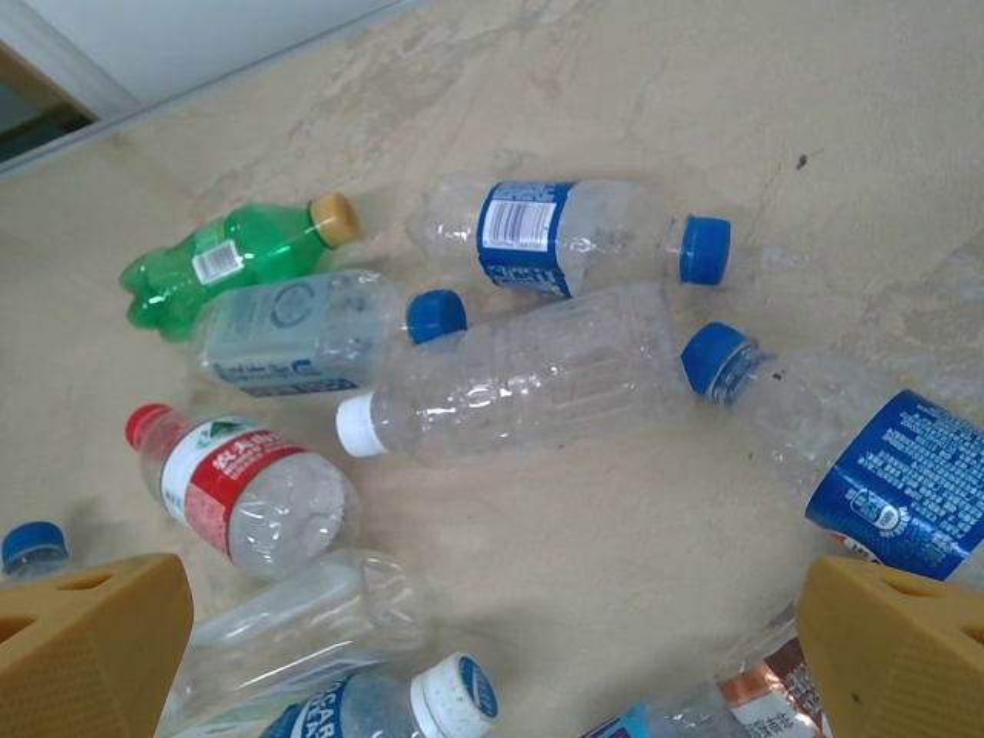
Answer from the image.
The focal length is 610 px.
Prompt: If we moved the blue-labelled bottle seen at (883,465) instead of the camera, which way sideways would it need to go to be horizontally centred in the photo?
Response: Left

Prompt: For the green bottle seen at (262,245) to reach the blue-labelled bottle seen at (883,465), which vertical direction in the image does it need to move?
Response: Down

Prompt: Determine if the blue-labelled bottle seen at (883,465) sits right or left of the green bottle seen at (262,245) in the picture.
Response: Right

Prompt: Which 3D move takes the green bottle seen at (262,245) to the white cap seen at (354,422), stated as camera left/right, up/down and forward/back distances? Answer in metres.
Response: Right: 0.072 m, down: 0.099 m, back: 0.074 m

